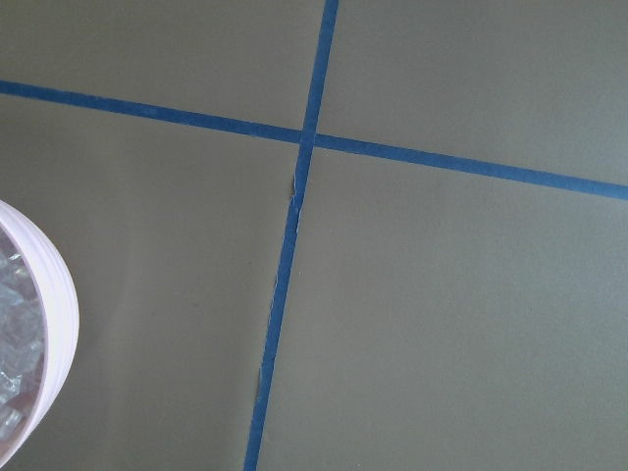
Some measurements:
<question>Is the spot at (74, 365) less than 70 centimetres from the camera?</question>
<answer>yep</answer>
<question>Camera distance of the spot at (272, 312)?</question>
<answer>34.8 centimetres</answer>
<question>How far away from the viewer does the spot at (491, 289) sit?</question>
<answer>34.5 centimetres</answer>
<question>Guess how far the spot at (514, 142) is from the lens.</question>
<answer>34.0 centimetres</answer>
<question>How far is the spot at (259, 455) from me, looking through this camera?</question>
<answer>35.3 centimetres</answer>
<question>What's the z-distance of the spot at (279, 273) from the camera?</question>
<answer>34.7 centimetres</answer>
